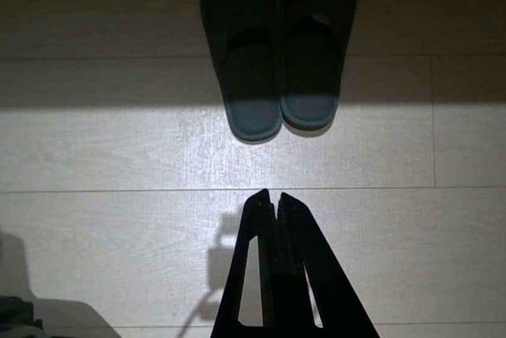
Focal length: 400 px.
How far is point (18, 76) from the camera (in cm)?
57.7
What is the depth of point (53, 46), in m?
0.58
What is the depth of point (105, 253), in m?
0.57
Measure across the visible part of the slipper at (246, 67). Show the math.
Real span ~ 8.7 cm
Opposite edges: (215, 69), (275, 66)
Span in pixels = sqrt((275 - 215)**2 + (69 - 66)**2) = 60 px
